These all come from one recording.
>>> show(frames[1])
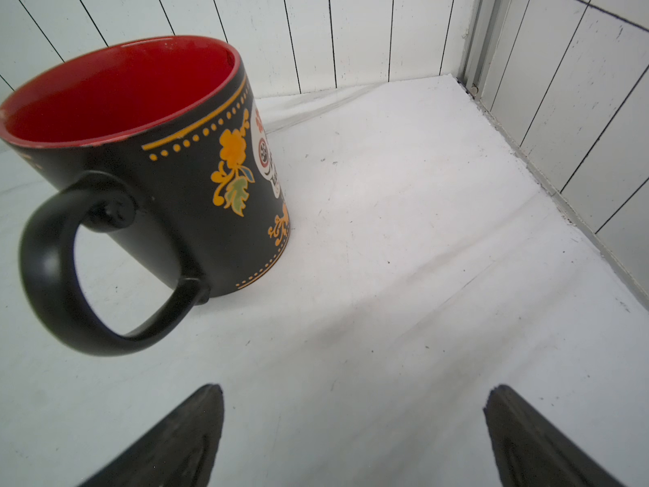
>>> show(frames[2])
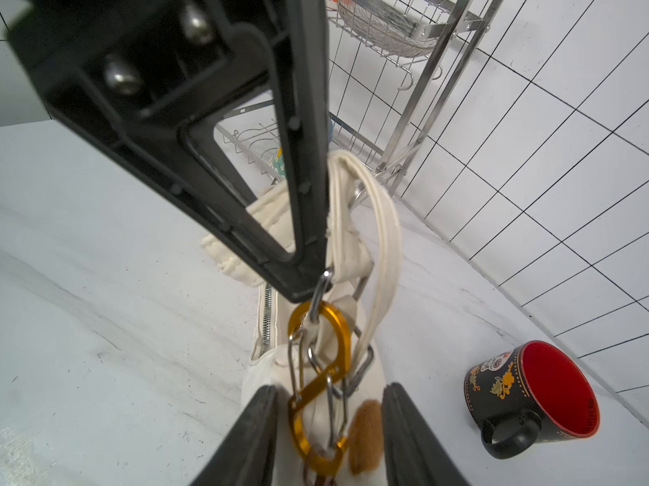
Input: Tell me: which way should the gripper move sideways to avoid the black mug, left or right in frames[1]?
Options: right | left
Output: right
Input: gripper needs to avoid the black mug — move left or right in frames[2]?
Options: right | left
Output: left
